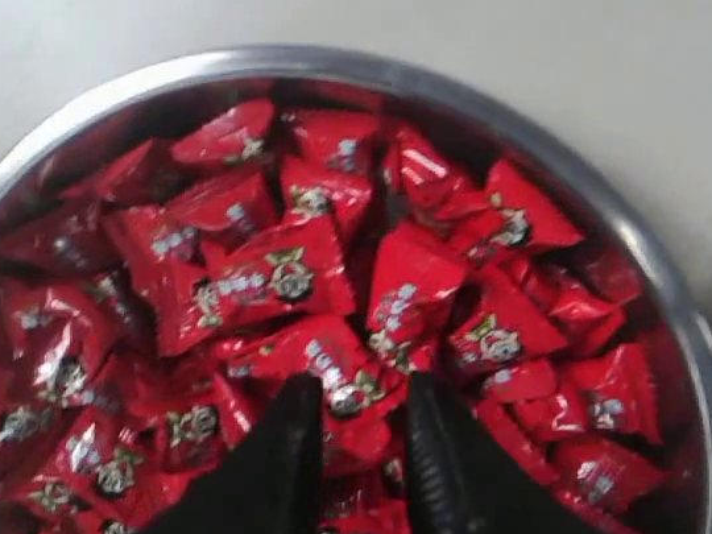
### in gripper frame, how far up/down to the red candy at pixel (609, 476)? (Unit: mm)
55 mm down

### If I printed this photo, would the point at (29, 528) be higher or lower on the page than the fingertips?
lower

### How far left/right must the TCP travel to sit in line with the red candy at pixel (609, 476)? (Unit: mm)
70 mm right

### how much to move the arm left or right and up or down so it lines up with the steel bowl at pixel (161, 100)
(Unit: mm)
55 mm left and 46 mm up

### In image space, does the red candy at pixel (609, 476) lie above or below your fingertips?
below

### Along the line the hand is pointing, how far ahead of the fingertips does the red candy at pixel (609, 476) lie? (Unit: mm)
49 mm

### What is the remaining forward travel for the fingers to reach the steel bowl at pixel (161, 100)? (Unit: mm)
81 mm

